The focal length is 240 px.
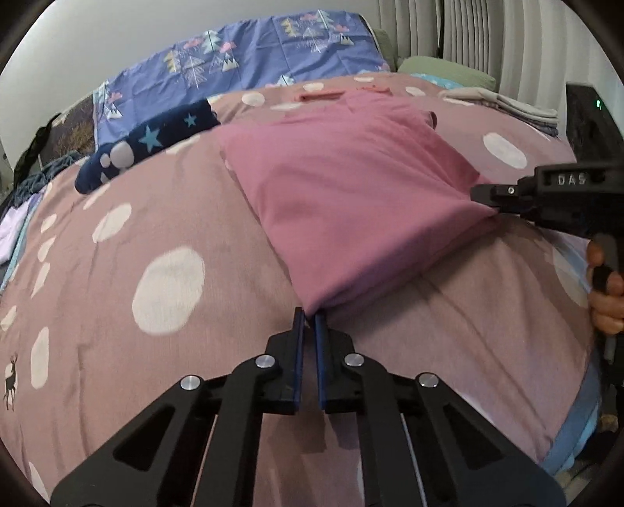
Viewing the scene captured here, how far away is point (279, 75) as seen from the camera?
0.861m

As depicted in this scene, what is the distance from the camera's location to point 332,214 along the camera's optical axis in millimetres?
137

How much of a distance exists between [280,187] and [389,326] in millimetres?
108

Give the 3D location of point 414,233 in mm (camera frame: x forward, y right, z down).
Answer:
(121, 56, -10)

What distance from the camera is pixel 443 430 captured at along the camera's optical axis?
4.4 cm

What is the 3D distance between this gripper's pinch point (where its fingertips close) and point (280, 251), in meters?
0.040

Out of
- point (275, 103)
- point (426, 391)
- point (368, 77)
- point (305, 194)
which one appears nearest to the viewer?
point (426, 391)

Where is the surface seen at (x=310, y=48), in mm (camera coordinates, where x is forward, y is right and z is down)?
(847, 2, -985)

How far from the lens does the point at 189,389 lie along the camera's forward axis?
0.062 m

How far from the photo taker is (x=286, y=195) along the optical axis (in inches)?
5.88

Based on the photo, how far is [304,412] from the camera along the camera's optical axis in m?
0.092

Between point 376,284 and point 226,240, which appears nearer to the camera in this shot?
point 376,284

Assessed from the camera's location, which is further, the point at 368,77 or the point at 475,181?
the point at 368,77

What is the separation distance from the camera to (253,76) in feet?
2.745

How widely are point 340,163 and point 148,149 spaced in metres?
0.447

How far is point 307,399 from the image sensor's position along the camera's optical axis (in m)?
0.096

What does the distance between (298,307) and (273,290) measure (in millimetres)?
23

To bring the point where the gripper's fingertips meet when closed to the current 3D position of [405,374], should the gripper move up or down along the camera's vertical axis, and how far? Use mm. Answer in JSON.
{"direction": "down", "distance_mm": 23}

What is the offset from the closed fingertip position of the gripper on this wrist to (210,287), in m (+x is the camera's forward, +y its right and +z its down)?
(0.009, -0.062, -0.013)

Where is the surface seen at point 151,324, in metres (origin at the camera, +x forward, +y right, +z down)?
(0.125, -0.102, 0.046)

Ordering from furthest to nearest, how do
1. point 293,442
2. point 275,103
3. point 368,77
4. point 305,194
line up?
point 368,77 > point 275,103 > point 305,194 > point 293,442

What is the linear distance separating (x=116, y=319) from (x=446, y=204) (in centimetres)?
23.9

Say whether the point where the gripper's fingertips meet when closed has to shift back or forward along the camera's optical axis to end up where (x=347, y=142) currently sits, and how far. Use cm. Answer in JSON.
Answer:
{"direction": "forward", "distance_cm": 3.7}

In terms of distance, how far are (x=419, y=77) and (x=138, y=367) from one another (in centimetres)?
108.6

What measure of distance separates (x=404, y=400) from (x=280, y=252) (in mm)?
102

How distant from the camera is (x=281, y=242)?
5.50 inches
